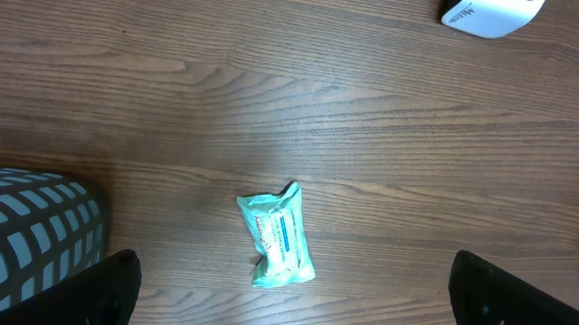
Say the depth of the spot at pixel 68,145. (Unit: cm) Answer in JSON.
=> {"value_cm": 33.7}
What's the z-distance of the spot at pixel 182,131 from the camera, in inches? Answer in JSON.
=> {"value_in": 13.8}
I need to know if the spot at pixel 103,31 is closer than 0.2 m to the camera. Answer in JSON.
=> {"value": false}
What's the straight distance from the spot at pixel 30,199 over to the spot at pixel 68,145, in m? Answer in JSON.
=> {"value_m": 0.132}
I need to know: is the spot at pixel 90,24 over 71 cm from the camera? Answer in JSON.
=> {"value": false}
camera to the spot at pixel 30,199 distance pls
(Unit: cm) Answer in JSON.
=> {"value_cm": 22.7}
